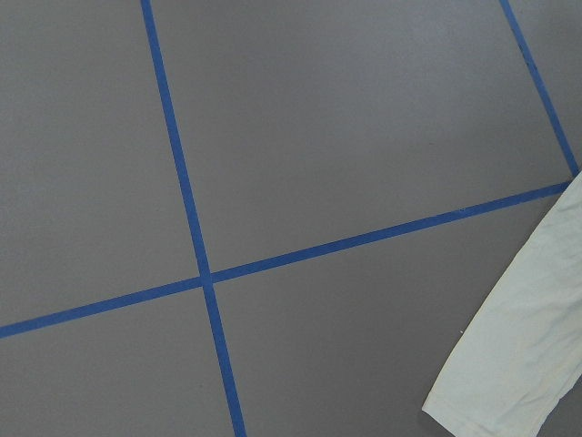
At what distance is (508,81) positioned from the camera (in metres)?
0.465

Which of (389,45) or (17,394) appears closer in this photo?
(17,394)

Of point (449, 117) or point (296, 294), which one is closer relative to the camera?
point (296, 294)

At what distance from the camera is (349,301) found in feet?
1.321

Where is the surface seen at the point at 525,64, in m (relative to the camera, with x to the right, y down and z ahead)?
(0.261, -0.175, 0.471)

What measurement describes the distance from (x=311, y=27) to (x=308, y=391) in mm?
376

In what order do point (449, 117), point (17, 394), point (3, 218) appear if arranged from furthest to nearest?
point (449, 117), point (3, 218), point (17, 394)

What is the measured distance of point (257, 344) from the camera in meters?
0.389

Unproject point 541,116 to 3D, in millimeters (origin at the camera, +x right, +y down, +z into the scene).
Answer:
(271, -113, 458)

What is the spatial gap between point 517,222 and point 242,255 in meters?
0.280

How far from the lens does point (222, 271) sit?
1.318 ft

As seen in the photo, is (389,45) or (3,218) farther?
(389,45)

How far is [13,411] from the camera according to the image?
36.5cm

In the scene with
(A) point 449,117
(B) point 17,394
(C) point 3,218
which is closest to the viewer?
(B) point 17,394

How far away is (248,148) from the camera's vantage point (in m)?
0.430

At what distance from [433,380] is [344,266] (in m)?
0.132

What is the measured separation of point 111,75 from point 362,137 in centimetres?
26.8

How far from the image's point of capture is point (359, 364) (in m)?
0.391

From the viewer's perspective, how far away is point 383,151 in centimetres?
43.8

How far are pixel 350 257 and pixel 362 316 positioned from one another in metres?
0.057

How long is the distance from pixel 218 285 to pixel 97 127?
0.202 meters

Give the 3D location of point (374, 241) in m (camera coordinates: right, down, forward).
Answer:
(0.081, 0.020, 0.417)

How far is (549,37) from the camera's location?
0.481 meters
